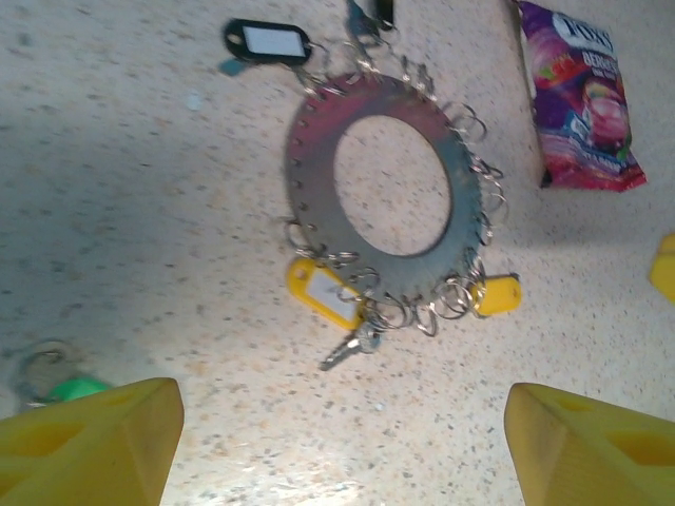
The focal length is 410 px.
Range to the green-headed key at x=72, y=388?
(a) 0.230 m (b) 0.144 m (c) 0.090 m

b

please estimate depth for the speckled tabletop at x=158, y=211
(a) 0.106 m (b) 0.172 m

b

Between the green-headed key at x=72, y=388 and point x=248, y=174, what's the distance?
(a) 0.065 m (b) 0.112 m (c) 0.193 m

b

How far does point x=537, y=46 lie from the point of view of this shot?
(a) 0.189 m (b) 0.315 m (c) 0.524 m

b

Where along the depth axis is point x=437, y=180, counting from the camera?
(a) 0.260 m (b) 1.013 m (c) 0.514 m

a

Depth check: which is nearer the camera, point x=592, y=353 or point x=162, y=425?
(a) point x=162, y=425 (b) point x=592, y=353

a

